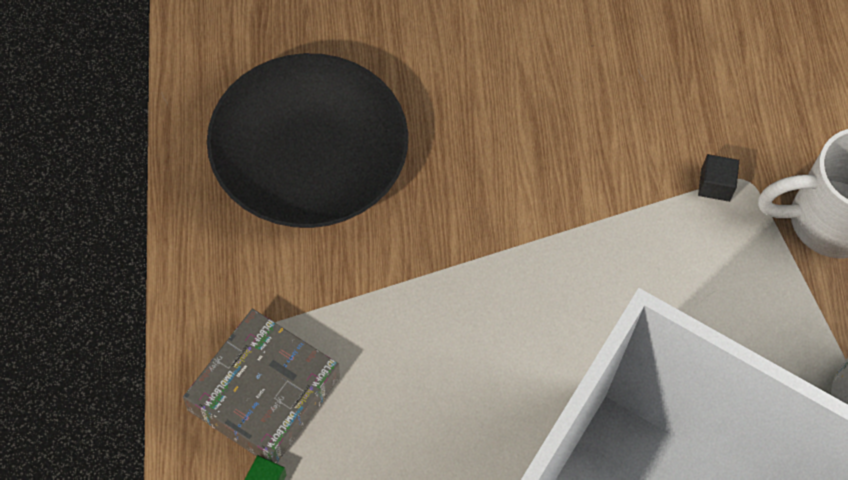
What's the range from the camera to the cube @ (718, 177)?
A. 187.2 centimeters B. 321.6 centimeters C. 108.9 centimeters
C
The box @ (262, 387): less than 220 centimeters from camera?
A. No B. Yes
B
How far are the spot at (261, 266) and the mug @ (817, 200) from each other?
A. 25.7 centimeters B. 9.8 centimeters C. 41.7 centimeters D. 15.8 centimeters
C
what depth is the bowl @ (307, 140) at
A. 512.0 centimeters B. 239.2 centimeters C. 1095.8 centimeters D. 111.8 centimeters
D
